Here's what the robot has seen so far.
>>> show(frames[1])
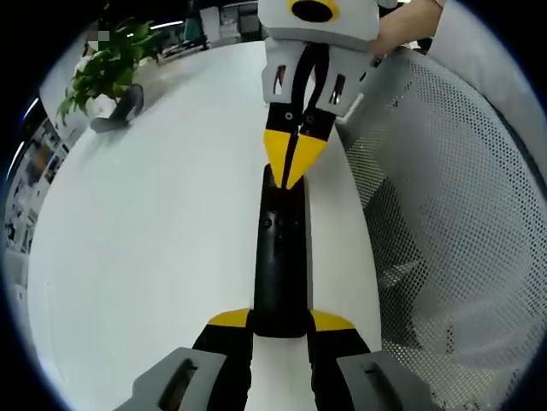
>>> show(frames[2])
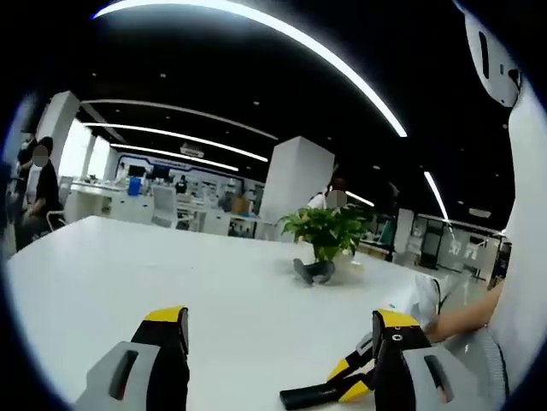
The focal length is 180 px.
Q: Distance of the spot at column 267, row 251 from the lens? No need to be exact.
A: Approximately 1003 mm.
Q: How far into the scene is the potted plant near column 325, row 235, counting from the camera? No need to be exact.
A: The camera is 711 mm from the potted plant near column 325, row 235.
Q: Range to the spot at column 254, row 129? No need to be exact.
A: Maybe 3469 mm.
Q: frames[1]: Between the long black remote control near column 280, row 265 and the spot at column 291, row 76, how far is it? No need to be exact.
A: 139 mm
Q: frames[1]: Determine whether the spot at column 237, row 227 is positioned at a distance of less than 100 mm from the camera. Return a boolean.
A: False
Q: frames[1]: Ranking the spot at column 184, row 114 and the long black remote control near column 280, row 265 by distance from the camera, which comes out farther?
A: The spot at column 184, row 114 is more distant.
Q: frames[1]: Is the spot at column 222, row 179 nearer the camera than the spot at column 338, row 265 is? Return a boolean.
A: False
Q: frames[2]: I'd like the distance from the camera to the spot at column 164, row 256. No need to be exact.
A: Estimated at 540 mm.
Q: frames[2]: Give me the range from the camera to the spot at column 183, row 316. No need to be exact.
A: It's roughly 88 mm from the lens.
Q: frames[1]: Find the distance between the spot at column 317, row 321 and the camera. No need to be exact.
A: Looks like 87 mm.
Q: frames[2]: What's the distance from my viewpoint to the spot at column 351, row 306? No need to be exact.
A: Approximately 488 mm.
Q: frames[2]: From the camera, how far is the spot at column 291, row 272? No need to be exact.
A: The camera is 724 mm from the spot at column 291, row 272.
